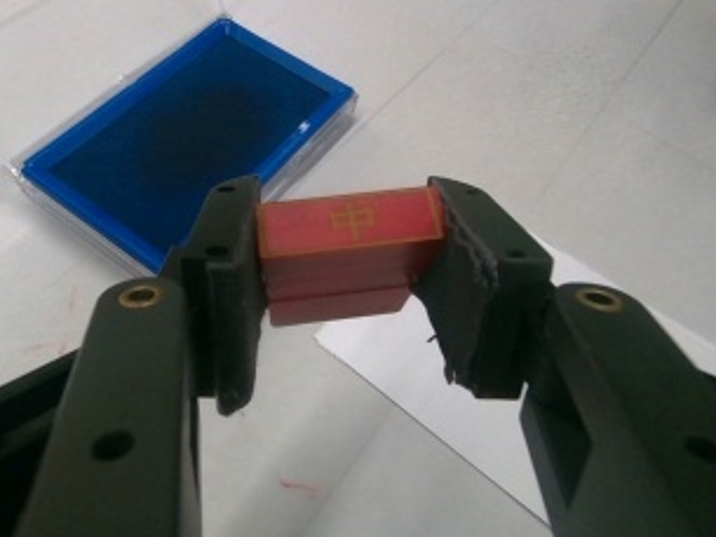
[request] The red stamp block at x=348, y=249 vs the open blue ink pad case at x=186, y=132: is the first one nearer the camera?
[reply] Yes.
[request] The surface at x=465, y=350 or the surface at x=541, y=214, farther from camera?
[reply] The surface at x=541, y=214.
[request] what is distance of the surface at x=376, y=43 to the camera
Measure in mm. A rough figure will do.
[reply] 295 millimetres.
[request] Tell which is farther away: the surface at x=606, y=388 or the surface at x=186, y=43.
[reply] The surface at x=186, y=43.
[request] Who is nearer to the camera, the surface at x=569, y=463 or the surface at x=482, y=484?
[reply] The surface at x=569, y=463.
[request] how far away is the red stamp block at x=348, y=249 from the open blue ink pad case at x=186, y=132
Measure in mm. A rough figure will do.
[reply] 156 millimetres.
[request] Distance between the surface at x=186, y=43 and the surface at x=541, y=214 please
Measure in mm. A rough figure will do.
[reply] 192 millimetres.
